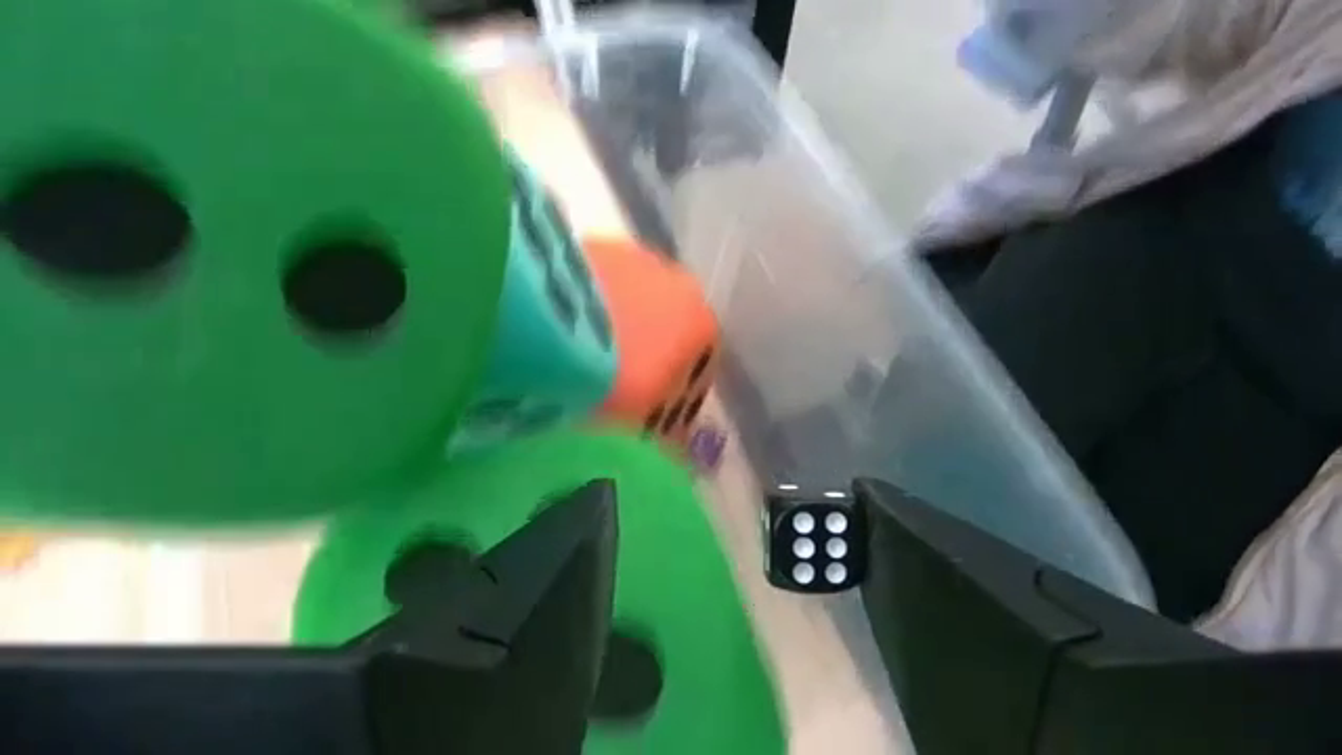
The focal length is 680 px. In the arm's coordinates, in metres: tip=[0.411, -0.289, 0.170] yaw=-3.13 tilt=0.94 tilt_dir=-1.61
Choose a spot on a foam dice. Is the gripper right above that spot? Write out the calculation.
Foam dice: at (812, 521)
Going straight down, the gripper lands at: (725, 545)
Gap right in the image ≈ 0.009 m
Gap up in the image ≈ -0.007 m, ignoring height (the point only appears above the landing spot because of the viewpoint)
Image right, in the arm's axes = (cos(yaw), sin(yaw)) = (cos(-3.13), sin(-3.13)) = (-1.000, -0.012)
Image up, in the arm's axes = (-sin(yaw), cos(yaw)) = (0.012, -1.000)
Move = gap right × image right + gap up × image up = 0.009 × (-1.000, -0.012) + (-0.007) × (0.012, -1.000) = (-0.009, 0.007) m
Target = tip + move = (0.411, -0.289) + (-0.009, 0.007) = (0.402, -0.282) m
Length of the move = √((-0.009)² + 0.007²) = 0.011 m
Lined up (within 0.02 m)? 0.011 < 0.02, so yes
